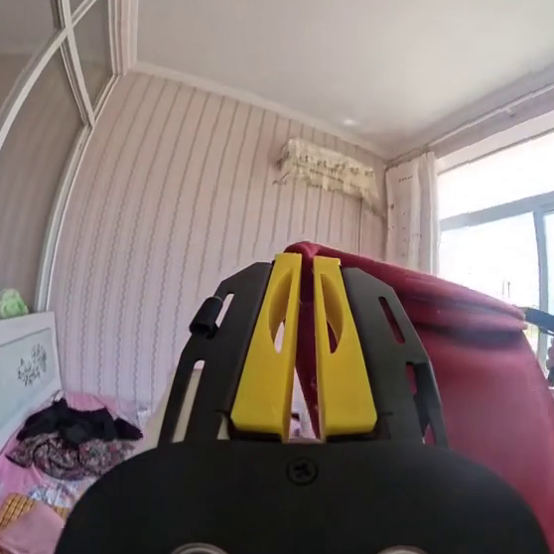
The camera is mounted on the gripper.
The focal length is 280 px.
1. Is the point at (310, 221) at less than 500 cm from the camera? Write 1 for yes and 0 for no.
1
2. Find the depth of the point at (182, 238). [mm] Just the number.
1861
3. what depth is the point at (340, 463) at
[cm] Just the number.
5.0
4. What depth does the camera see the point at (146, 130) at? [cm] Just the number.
179.1
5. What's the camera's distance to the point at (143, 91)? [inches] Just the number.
70.2
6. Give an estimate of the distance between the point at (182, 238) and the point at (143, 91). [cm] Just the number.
124.8
